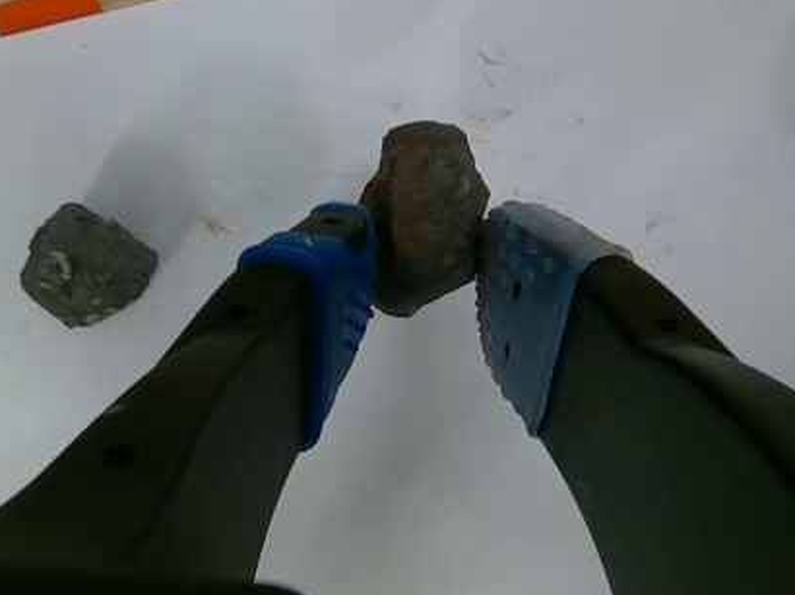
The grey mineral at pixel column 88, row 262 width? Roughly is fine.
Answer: 2 cm
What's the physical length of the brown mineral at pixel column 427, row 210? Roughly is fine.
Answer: 3 cm
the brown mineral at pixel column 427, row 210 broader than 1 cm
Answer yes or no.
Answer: yes
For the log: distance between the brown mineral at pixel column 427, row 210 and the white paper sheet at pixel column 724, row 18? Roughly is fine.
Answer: 6 cm
